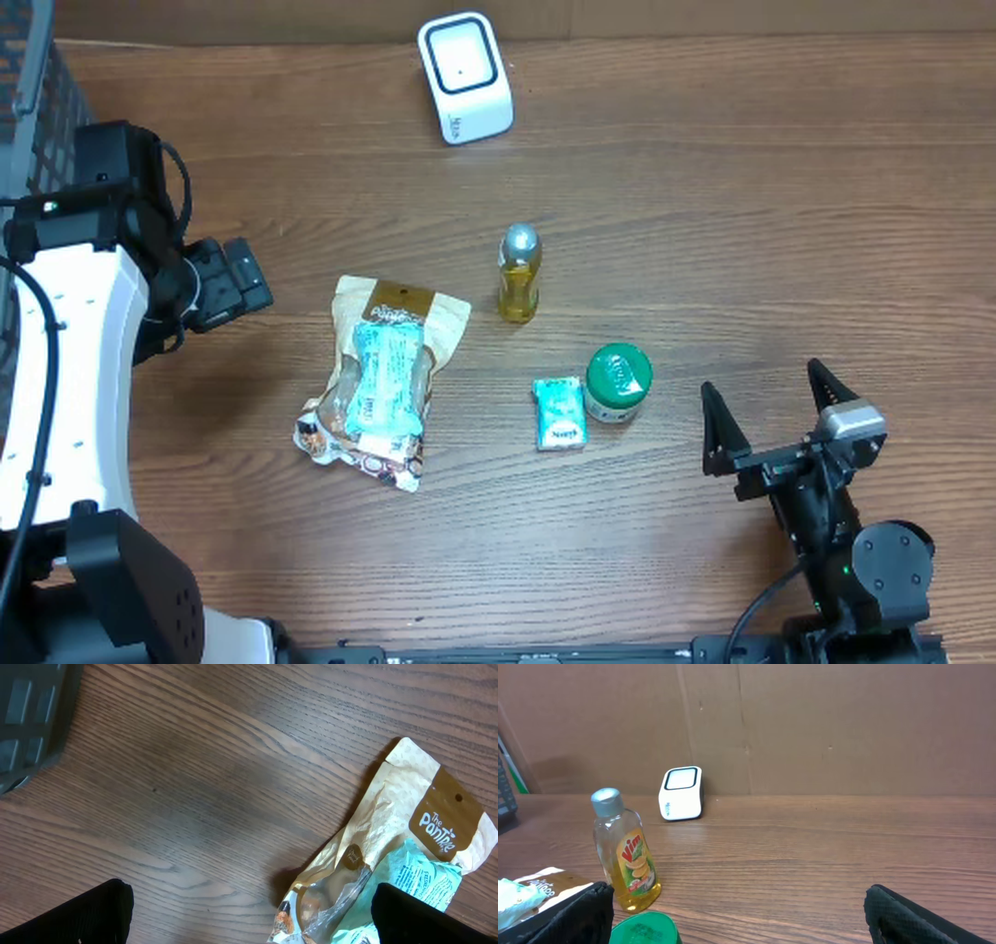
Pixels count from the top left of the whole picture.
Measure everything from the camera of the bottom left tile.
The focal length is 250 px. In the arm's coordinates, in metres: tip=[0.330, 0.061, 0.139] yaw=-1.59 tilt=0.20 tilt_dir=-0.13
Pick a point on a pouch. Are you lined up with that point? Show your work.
Pouch: at (389, 867)
Spot straight below the gripper: (245, 800)
Offset right in the image ≈ 0.115 m
Offset up in the image ≈ -0.043 m
Image right, in the arm's axes = (cos(yaw), sin(yaw)) = (cos(-1.59), sin(-1.59)) = (-0.019, -1.000)
Image up, in the arm's axes = (-sin(yaw), cos(yaw)) = (1.000, -0.019)
Move = offset right × image right + offset up × image up = 0.115 × (-0.019, -1.000) + (-0.043) × (1.000, -0.019) = (-0.045, -0.114) m
Target = tip + move = (0.330, 0.061) + (-0.045, -0.114) = (0.285, -0.053) m
Distance to move = √((-0.045)² + (-0.114)²) = 0.123 m
Lined up (within 0.02 m)? 0.123 ≥ 0.02, so no
